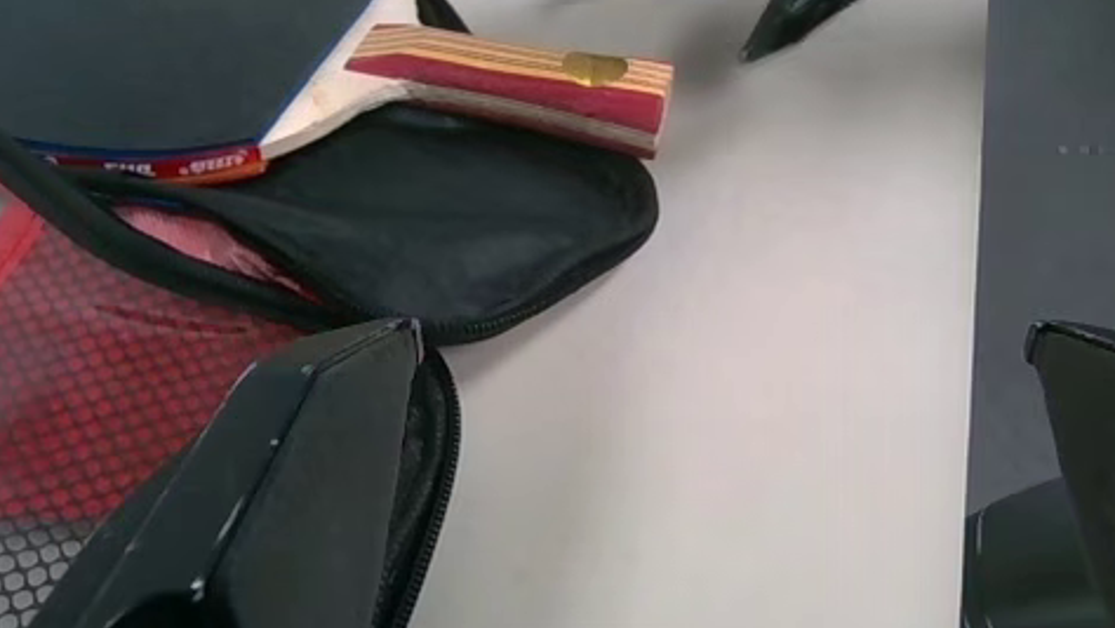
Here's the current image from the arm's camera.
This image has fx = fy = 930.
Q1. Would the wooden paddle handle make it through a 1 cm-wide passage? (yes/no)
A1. No.

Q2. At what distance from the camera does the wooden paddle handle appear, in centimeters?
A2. 27.4 cm.

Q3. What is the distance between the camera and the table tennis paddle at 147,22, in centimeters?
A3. 29.0 cm.

